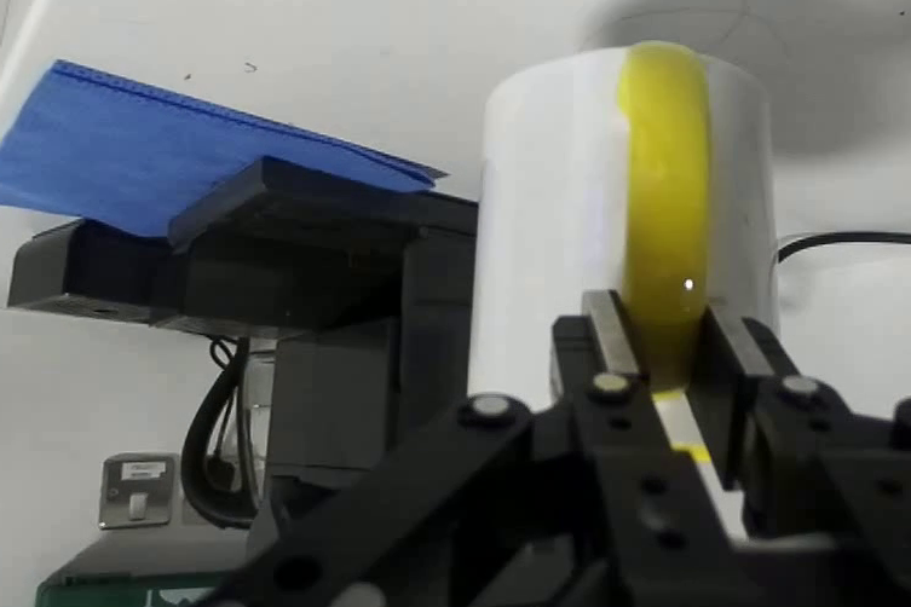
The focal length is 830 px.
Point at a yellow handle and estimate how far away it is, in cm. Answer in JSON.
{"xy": [664, 88], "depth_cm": 16.6}
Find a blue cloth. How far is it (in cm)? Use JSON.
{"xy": [121, 149], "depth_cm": 43.6}
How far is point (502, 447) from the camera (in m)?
0.112
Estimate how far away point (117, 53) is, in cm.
33.6
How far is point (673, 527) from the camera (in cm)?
8.8
